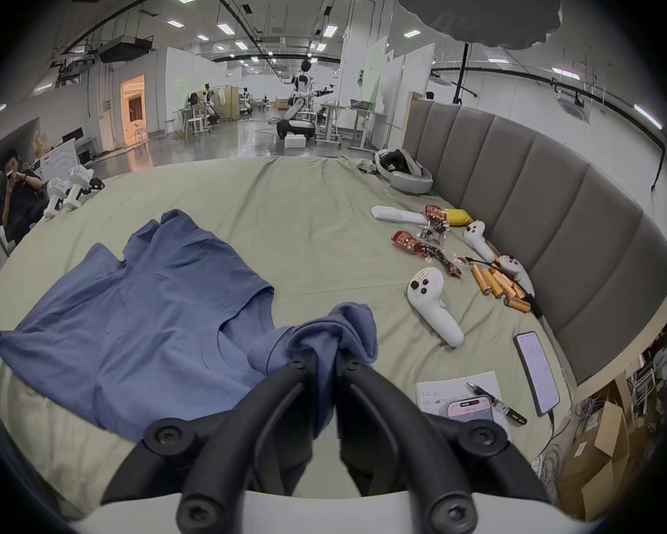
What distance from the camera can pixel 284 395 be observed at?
0.226ft

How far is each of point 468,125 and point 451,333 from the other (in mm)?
635

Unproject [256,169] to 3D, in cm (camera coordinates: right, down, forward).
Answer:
(-27.1, -34.6, 66.6)

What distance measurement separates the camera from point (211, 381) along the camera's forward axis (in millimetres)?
179

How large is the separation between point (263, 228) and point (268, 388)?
378mm

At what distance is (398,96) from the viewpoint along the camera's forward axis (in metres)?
2.373

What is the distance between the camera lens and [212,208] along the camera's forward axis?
443mm

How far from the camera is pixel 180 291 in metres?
0.262

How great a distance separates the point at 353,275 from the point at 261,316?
16.3cm

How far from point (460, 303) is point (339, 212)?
12.94 inches

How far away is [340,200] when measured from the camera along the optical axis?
1.773 feet

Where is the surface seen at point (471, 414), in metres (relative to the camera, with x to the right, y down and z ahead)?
(0.173, 0.182, 0.185)

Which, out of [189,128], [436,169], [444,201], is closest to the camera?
[444,201]

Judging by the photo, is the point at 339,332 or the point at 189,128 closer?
the point at 339,332

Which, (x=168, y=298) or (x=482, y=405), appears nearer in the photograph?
(x=482, y=405)

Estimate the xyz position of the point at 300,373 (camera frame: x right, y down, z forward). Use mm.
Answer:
(-13, 45, 81)

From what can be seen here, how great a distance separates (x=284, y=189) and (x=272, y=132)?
439.6 centimetres

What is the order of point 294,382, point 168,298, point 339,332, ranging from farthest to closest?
point 168,298 → point 339,332 → point 294,382

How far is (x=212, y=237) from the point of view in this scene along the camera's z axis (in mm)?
324

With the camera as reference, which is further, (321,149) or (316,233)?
(321,149)

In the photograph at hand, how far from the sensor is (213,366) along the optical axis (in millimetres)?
196

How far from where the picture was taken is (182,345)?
204 millimetres

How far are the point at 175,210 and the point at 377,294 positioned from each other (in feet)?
1.423
